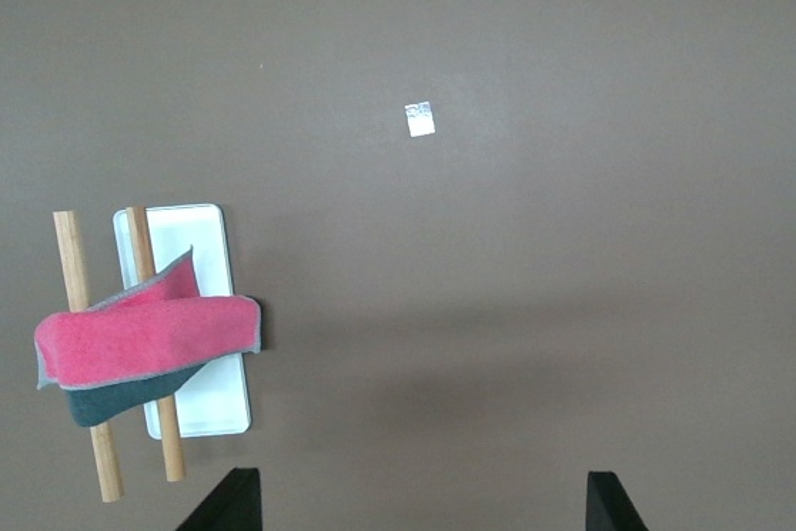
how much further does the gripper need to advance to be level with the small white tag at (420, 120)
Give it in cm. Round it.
40
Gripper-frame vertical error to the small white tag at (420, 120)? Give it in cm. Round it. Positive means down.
-18
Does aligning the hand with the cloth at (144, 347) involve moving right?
no
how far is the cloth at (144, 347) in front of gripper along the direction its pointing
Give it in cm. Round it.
28
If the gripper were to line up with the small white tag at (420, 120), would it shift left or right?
left
